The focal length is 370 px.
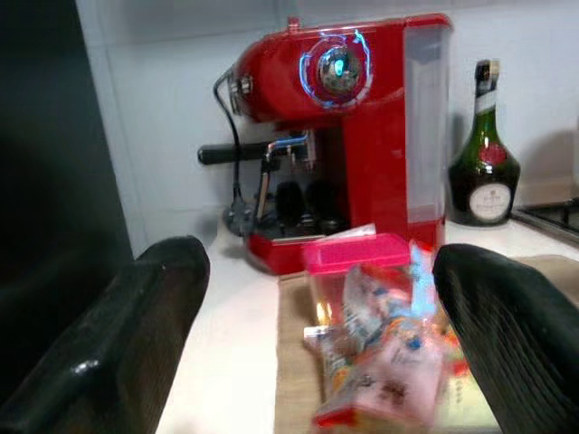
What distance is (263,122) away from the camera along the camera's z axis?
1.423ft

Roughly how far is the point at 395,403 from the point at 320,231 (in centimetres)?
32.9

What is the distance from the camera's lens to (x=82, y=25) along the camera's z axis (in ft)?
1.88

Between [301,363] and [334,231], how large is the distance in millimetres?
204

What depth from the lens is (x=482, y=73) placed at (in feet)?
1.68

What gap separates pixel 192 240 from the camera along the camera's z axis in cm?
9.3

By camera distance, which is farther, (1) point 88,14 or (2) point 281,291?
(1) point 88,14

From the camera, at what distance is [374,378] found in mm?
141

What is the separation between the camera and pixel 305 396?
235mm

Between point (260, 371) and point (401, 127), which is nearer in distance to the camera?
point (260, 371)

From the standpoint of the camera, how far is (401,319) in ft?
0.61

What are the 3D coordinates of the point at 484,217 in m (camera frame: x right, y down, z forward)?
(0.283, 0.002, 0.531)

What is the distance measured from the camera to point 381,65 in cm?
38.5

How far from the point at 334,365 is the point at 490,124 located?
18.13 inches

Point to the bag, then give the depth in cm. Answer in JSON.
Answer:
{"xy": [379, 353], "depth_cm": 15.7}

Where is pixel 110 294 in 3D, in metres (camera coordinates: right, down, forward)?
(-0.033, 0.014, 0.066)

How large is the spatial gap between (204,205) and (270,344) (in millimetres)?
392

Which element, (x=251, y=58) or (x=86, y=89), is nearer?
(x=251, y=58)
